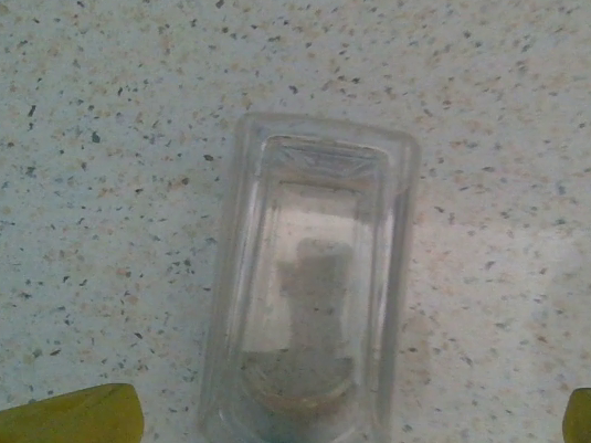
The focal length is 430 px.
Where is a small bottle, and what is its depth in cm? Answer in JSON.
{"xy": [317, 220], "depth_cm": 17.4}
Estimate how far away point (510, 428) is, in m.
0.176
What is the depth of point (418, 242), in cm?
17.7
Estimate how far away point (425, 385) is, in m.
0.174
